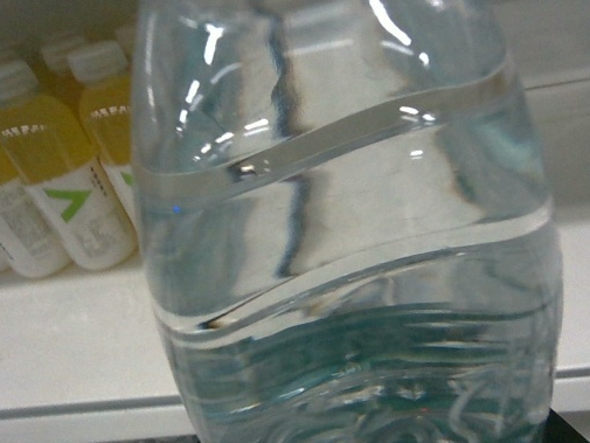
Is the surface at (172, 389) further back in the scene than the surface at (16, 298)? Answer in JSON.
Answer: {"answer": false}
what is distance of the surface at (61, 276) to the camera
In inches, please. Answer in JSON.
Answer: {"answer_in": 18.4}
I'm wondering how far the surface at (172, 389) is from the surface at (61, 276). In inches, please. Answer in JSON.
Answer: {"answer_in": 8.6}
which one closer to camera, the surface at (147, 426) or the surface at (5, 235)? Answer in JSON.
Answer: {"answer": "surface at (147, 426)"}
